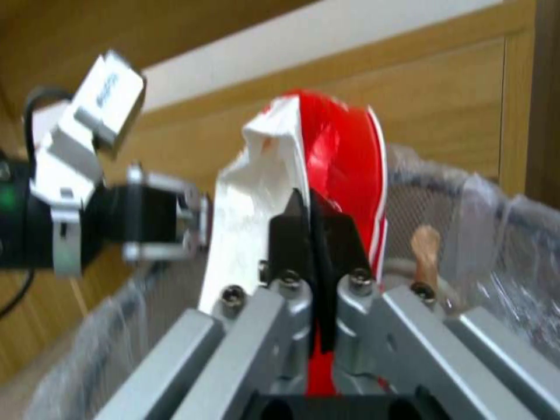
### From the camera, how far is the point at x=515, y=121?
Maybe 23.0 centimetres.

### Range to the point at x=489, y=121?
It's about 23.7 centimetres away.

